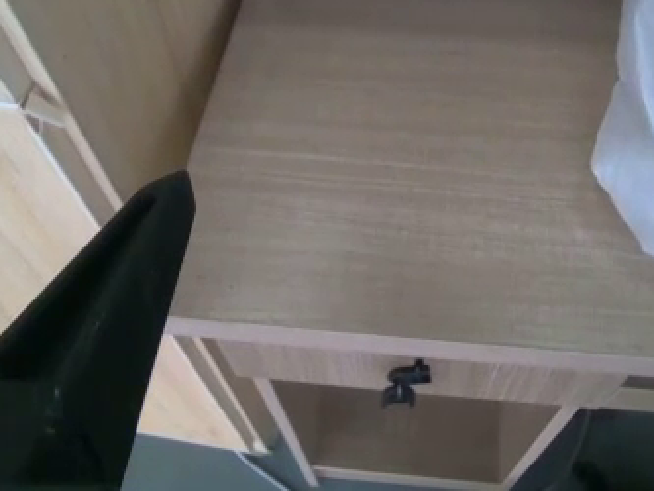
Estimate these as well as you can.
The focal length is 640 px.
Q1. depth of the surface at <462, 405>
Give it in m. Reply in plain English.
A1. Roughly 0.907 metres from the viewpoint.

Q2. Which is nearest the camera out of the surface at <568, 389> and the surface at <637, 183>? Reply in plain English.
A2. It's the surface at <637, 183>.

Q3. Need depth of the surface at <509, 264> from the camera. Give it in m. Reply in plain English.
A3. I'd estimate 0.393 metres.

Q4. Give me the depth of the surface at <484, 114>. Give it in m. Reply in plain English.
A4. The camera is 0.455 metres from the surface at <484, 114>.

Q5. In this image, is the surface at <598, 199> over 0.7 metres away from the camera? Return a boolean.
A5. false

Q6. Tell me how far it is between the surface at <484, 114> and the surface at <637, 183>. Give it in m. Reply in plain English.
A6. My estimate is 0.129 metres.

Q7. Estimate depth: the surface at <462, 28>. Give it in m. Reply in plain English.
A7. Its depth is about 0.505 metres.

